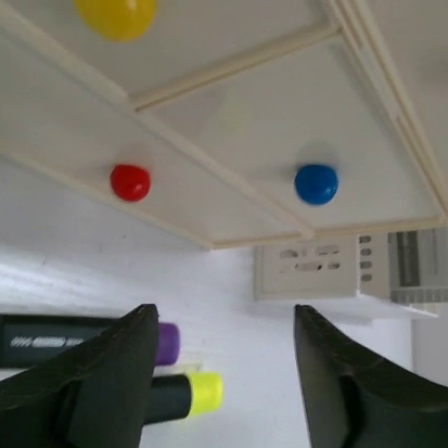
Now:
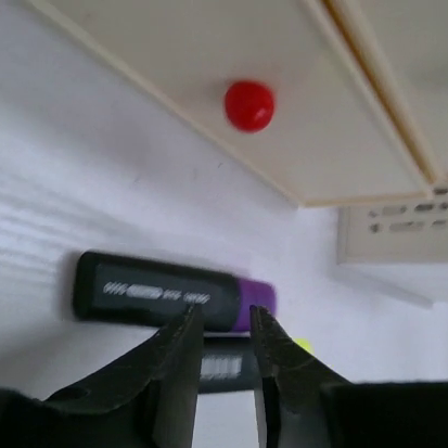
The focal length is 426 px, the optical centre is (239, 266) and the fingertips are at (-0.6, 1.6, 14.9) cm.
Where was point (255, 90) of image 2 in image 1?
[133, 171]
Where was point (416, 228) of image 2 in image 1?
[316, 268]
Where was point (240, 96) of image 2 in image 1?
[120, 176]
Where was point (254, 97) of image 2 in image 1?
[132, 176]
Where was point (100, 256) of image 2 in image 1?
[8, 317]
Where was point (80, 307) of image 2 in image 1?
out of view
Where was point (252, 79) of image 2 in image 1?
[130, 163]
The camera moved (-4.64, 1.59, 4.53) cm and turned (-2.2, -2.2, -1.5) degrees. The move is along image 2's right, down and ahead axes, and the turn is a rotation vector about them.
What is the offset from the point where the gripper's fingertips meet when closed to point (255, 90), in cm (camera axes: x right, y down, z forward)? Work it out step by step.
In image 1: (133, 171)
Lens distortion: small
Without the rotation = (133, 171) rotated by (2.2, 2.2, 1.5) degrees = (152, 152)
Parallax in x = 152 − 255 = -103 px
Pixels from centre = 152 − 239 = -87 px
Depth = (focal length × move right − pixels from centre × move ahead) ÷ parallax = (426 × (-4.64) − (-87) × 4.53) ÷ (-103) = (-1976.64 − (-394.11)) ÷ (-103) = -1582.53 ÷ (-103) = 15.4 cm
Right of the camera = (x − centre x) × depth ÷ focal length = (255 − 239) × 15.4 ÷ 426 = 0.6 cm
Down from the camera = (y − centre y) × depth ÷ focal length = (90 − 266) × 15.4 ÷ 426 = -6.4 cm
Offset = (right, down, depth) − fingertips = (0.6, -6.4, 15.4) − (-0.6, 1.6, 14.9) = (1.2, -8.0, 0.5) cm
If I closed now, would that point be between the fingertips? no
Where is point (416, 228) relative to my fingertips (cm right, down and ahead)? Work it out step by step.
In image 1: (316, 268)
Lens distortion: small
Without the rotation = (316, 268) rotated by (2.2, 2.2, 1.5) degrees = (333, 254)
Parallax in x = 333 − 416 = -83 px
Pixels from centre = 333 − 239 = 94 px
Depth = (focal length × move right − pixels from centre × move ahead) ÷ parallax = (426 × (-4.64) − 94 × 4.53) ÷ (-83) = (-1976.64 − 425.82) ÷ (-83) = -2402.46 ÷ (-83) = 28.9 cm
Right of the camera = (x − centre x) × depth ÷ focal length = (416 − 239) × 28.9 ÷ 426 = 12.0 cm
Down from the camera = (y − centre y) × depth ÷ focal length = (228 − 266) × 28.9 ÷ 426 = -2.6 cm
Offset = (right, down, depth) − fingertips = (12.0, -2.6, 28.9) − (-0.6, 1.6, 14.9) = (12.6, -4.2, 14.0) cm
If I closed now, would that point be between the fingertips? no
